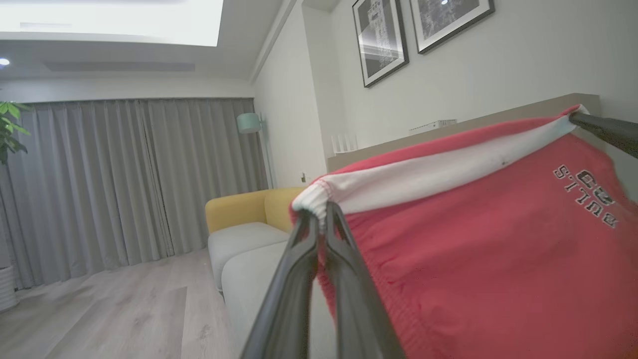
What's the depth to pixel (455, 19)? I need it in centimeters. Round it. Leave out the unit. 120
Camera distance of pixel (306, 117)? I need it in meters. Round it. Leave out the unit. 2.22
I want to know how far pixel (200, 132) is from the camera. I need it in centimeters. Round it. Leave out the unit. 341
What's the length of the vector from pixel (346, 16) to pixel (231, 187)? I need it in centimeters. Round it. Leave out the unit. 259
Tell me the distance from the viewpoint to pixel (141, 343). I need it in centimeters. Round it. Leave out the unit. 128
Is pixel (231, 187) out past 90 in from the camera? yes
